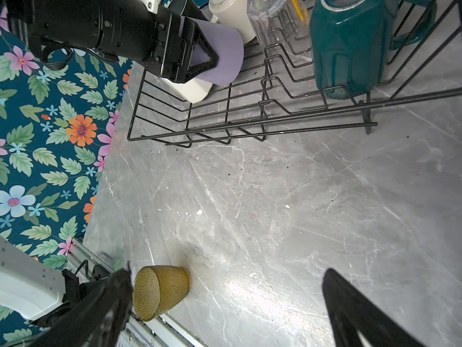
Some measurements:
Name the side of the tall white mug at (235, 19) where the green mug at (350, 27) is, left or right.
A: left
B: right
B
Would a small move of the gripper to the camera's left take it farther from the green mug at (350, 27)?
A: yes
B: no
A
